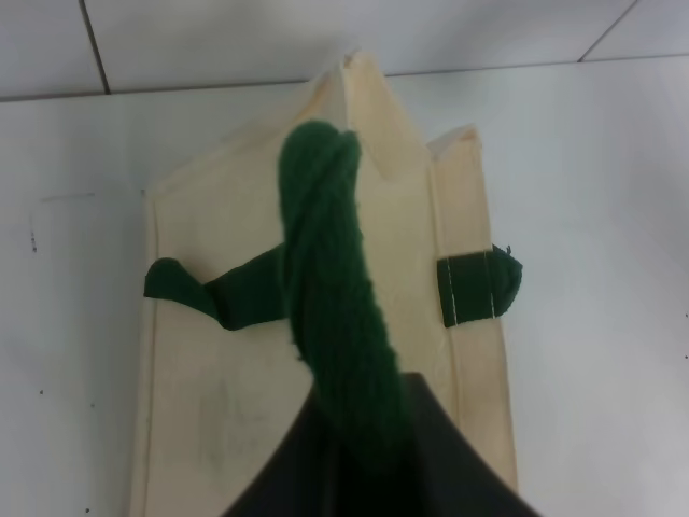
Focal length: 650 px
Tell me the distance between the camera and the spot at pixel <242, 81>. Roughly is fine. Roughly 499 mm from the viewpoint.
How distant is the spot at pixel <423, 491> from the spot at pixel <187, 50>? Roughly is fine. approx 416 mm
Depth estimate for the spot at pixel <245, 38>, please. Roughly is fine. 442 mm or so.
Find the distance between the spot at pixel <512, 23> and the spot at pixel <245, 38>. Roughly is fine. It comes to 198 mm.
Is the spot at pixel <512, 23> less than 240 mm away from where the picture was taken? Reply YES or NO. NO
